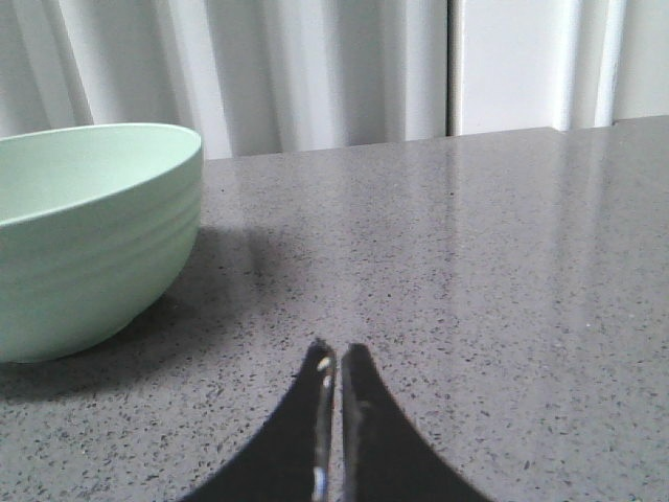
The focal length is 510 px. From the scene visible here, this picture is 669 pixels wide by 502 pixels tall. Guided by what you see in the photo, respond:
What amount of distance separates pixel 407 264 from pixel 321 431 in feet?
0.87

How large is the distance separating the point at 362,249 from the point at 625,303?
16.7cm

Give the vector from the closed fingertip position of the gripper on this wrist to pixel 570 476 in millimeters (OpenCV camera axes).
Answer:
(82, 53, 68)

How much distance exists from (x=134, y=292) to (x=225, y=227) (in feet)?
0.58

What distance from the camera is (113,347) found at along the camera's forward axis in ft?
0.92

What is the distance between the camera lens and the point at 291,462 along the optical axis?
7.1cm

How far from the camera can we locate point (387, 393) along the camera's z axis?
0.302 ft

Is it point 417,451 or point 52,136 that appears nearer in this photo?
point 417,451

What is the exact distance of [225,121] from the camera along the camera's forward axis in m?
0.63

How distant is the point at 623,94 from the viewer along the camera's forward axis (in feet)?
2.01

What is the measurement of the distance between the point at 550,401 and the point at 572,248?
0.504 feet

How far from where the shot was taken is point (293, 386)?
9.5cm

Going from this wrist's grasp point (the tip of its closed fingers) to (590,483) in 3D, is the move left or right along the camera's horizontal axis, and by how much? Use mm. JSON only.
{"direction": "right", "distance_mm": 88}

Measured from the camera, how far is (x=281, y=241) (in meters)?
0.39

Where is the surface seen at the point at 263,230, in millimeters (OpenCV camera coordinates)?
(-60, -8, 413)

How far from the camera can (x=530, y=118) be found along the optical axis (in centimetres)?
62.4

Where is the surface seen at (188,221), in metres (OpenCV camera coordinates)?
(-0.080, -0.010, 0.272)

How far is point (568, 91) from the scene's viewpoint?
1.951 feet

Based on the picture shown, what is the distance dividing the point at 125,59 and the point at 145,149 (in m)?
0.32

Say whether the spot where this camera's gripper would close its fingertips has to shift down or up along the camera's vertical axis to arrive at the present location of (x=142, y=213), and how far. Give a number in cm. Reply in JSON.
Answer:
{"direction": "up", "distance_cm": 4.4}

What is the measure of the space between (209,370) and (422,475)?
205mm

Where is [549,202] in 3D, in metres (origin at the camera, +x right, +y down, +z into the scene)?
(0.171, -0.031, 0.417)

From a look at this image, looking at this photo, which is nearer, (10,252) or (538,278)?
(10,252)

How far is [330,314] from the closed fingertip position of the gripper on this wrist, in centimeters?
17.6

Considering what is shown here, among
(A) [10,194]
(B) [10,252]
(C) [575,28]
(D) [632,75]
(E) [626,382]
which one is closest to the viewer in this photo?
(B) [10,252]

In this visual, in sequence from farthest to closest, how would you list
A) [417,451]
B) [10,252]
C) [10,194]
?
[10,194], [10,252], [417,451]

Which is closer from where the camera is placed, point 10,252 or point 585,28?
point 10,252
